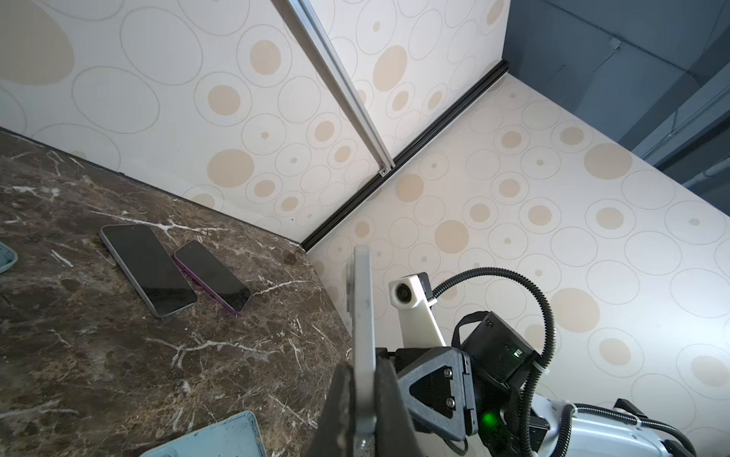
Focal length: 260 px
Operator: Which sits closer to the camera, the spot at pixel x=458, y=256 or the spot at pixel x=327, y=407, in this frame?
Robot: the spot at pixel x=327, y=407
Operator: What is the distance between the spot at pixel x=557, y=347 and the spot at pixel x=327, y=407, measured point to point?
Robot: 81.2 centimeters
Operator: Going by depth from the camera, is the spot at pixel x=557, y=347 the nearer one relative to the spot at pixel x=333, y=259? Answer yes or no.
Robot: yes
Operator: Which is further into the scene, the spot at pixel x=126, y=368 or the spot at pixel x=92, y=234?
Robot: the spot at pixel x=92, y=234
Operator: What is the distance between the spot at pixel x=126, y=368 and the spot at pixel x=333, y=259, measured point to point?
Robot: 69.5 centimeters
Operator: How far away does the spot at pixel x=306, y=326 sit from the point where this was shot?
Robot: 62.1 centimeters
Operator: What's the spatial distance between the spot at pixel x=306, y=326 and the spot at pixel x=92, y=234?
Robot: 41.9 centimeters
